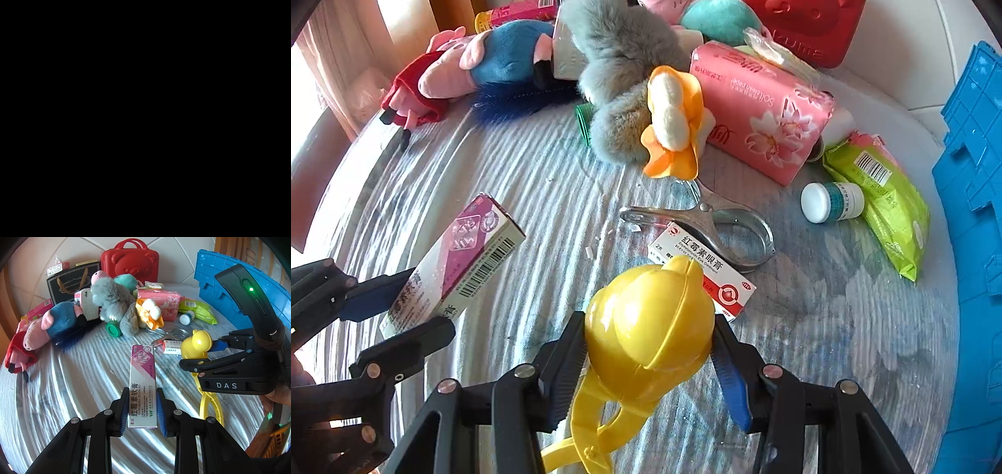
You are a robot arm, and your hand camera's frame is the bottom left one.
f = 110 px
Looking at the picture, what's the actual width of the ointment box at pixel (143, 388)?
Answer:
29 mm, roughly.
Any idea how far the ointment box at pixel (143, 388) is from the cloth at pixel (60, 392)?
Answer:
I'd say 179 mm.
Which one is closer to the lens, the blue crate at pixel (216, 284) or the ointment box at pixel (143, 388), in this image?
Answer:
That would be the ointment box.
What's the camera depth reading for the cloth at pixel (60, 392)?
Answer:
173 mm.
